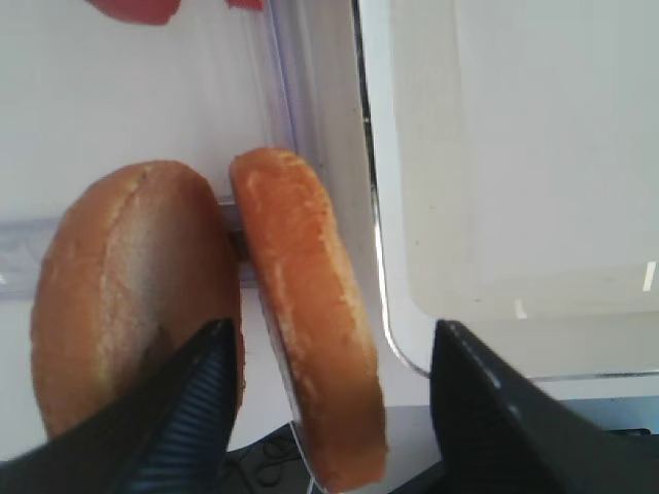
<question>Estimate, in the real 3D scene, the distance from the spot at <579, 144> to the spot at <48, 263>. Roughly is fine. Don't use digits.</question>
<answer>six inches</answer>
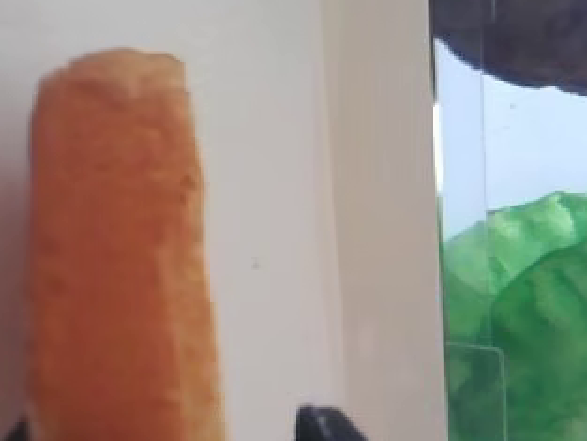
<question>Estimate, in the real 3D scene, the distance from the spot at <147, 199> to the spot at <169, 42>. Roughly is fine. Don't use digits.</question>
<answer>four inches</answer>
